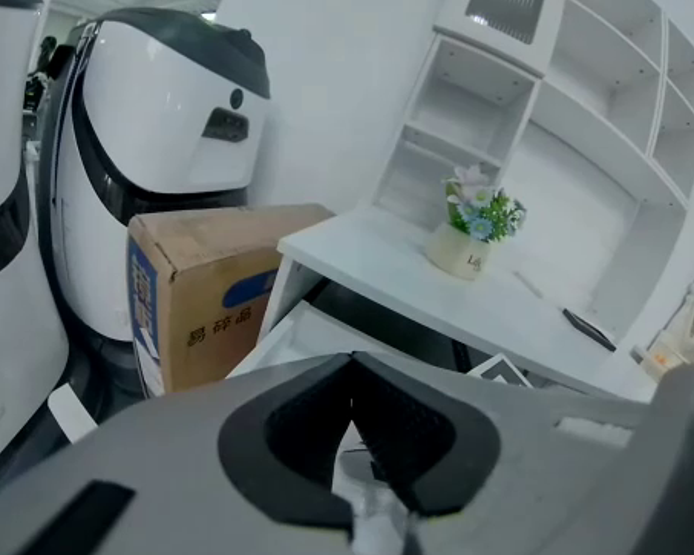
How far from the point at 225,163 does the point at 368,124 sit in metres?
0.490

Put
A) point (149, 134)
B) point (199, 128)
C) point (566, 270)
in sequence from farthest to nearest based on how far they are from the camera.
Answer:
point (566, 270), point (199, 128), point (149, 134)

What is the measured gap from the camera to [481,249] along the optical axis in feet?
1.255

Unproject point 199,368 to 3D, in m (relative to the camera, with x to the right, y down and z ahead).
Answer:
(-0.297, 0.196, 0.429)

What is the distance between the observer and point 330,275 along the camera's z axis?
255 millimetres

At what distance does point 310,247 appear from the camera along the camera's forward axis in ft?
0.885

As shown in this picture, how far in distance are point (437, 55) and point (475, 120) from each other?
10.62 inches

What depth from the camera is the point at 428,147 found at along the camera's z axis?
61.5 cm

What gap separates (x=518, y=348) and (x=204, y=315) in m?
0.462

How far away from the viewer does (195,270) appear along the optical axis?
29.0 cm

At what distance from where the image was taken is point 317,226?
34.5cm

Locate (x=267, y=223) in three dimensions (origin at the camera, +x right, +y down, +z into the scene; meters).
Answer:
(-0.179, -0.118, 0.490)

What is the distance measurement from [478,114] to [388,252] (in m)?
0.637

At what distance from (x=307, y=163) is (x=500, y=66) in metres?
0.700

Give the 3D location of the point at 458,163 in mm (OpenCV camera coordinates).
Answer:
(357, -351, 624)

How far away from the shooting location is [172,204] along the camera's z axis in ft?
1.493

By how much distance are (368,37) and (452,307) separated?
36.66 inches

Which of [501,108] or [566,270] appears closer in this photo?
[501,108]

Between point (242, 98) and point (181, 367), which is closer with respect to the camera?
point (181, 367)

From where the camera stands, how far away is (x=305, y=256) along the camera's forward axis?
25.7 centimetres

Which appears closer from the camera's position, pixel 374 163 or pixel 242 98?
pixel 242 98

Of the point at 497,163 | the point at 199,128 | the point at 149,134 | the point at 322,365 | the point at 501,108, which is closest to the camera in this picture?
the point at 322,365

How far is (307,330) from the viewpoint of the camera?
382mm
